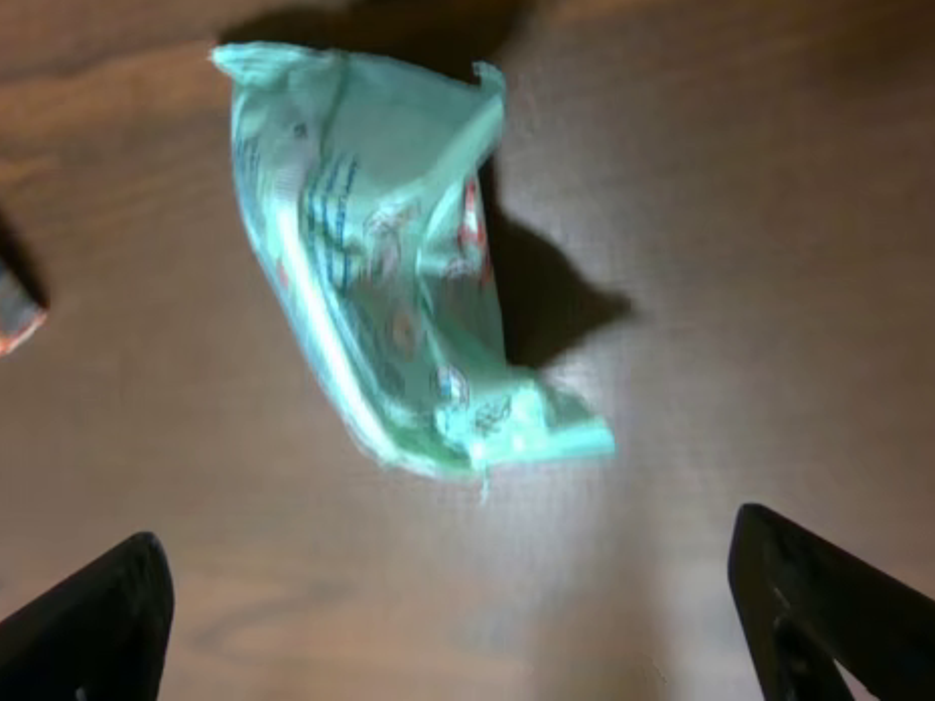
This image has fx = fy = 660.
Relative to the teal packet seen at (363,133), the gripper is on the right.
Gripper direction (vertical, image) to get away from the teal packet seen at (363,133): down.
